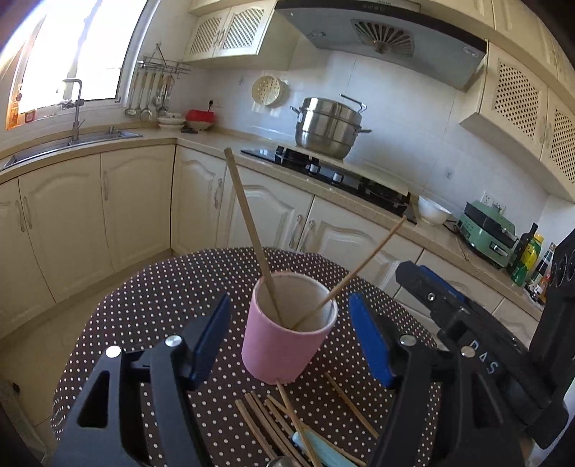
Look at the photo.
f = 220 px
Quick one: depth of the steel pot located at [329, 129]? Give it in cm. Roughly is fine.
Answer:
85 centimeters
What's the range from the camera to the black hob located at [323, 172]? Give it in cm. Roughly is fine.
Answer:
88 centimeters
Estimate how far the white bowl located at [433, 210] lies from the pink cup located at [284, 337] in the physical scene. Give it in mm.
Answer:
801 millimeters
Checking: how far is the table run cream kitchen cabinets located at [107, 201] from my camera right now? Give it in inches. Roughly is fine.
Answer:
31 inches
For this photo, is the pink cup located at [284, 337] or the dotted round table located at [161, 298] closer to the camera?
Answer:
the pink cup
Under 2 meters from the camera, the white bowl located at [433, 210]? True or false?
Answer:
true
